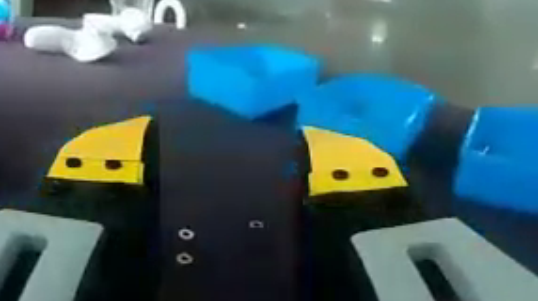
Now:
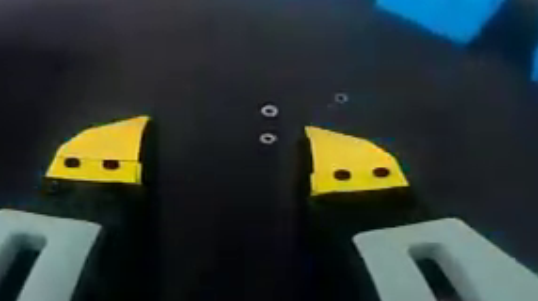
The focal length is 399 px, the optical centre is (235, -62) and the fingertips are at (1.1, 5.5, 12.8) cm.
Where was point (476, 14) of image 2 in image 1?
[397, 141]
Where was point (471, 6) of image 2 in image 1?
[392, 134]
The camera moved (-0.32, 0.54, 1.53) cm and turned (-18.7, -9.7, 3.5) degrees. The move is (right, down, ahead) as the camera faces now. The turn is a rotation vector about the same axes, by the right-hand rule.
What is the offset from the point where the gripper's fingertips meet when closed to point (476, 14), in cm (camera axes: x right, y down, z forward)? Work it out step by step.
In image 1: (397, 141)
Lens distortion: too large to triangulate
Estimated depth ≈ 30.3 cm
Right of the camera ≈ 21.4 cm
Down from the camera ≈ 6.7 cm
From the fingertips = (right, down, depth) - fingertips = (21.4, 6.7, 30.3) - (1.1, 5.5, 12.8) = (20.3, 1.2, 17.5) cm
If I closed now, would that point be between the fingertips? no
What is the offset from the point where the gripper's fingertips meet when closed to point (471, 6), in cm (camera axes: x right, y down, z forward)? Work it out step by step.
In image 1: (392, 134)
Lens distortion: too large to triangulate
Estimated depth ≈ 30.2 cm
Right of the camera ≈ 20.6 cm
Down from the camera ≈ 6.0 cm
From the fingertips = (right, down, depth) - fingertips = (20.6, 6.0, 30.2) - (1.1, 5.5, 12.8) = (19.5, 0.5, 17.4) cm
If I closed now, would that point be between the fingertips? no
